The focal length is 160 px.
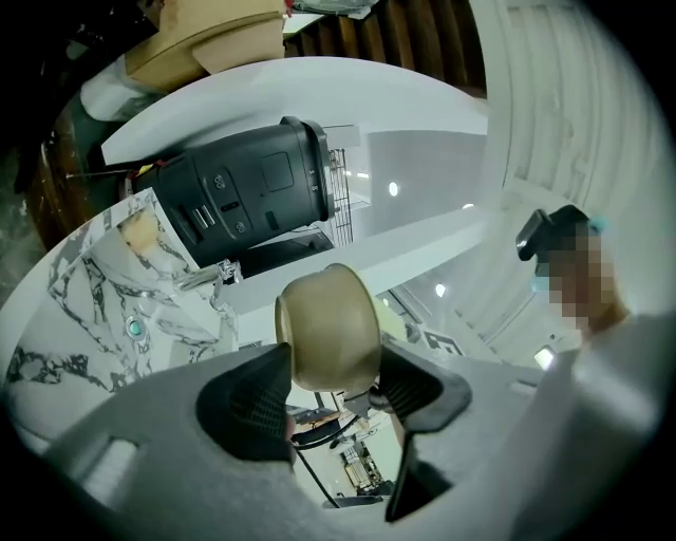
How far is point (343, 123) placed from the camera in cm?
144.1

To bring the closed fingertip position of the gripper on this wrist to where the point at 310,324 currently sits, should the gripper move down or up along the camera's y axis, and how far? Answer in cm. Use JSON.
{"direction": "up", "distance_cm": 2.3}

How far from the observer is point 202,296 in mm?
367

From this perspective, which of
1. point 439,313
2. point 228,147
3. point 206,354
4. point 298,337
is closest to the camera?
point 298,337

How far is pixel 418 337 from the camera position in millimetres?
179

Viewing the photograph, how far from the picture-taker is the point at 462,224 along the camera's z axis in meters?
0.88

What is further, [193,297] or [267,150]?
[267,150]

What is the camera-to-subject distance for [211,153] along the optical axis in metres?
0.47

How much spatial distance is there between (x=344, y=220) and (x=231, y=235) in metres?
5.17

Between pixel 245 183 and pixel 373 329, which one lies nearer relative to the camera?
pixel 373 329

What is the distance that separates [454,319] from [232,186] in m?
2.80

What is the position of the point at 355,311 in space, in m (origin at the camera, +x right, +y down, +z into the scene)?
(0.010, 0.024, 0.083)

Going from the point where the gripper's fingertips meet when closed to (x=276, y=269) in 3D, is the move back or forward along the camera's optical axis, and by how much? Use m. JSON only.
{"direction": "forward", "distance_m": 0.671}

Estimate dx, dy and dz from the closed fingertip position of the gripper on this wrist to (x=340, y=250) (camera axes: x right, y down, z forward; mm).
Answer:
(10, -136, 715)

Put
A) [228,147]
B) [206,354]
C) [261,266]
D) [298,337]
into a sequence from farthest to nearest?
[261,266], [228,147], [206,354], [298,337]

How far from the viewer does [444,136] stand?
2.00 metres

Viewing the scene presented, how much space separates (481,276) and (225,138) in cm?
229.6

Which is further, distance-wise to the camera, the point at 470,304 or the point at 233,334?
the point at 470,304

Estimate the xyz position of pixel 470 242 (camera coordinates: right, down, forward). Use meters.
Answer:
(0.971, -0.177, 0.958)

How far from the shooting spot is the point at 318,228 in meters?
1.29

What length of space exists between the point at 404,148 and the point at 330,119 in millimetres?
2625

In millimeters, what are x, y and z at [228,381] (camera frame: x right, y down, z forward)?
(-38, 40, 42)

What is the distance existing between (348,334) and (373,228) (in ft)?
17.54

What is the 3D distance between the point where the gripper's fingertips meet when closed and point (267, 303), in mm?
576

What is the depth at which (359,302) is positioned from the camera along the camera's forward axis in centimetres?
8.5

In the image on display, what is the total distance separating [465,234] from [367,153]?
14.556 ft

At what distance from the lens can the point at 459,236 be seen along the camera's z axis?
0.85m
